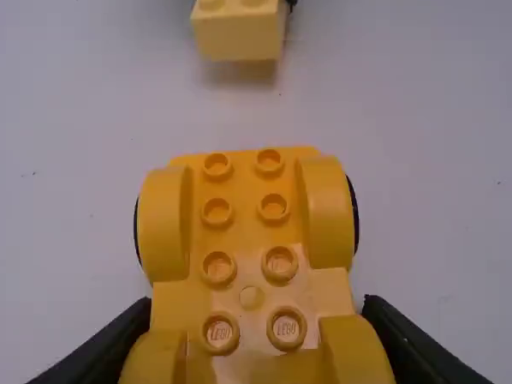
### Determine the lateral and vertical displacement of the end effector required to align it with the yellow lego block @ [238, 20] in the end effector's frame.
left by 8 millimetres; up by 76 millimetres

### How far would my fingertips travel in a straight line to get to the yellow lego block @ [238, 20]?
101 millimetres

